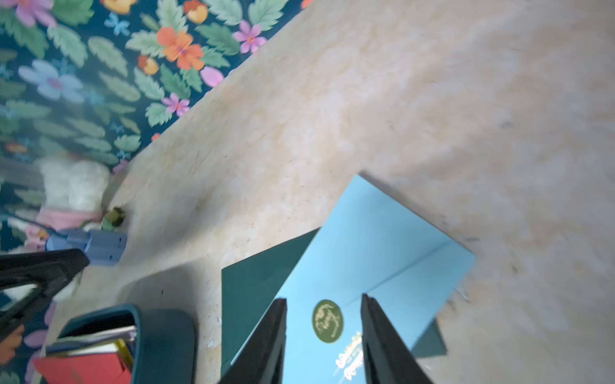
What's the remaining forward stroke to the round seal? Report lengths in inches. Use a full sentence. Looking down the gripper's axis, the fingertips are behind the round seal by 2 inches.
Alignment to the round seal, two components please: lateral and vertical. Report lengths in inches. Use a full sentence. The lateral and vertical move bringing the gripper in line with the round seal is 0 inches to the right and 3 inches down.
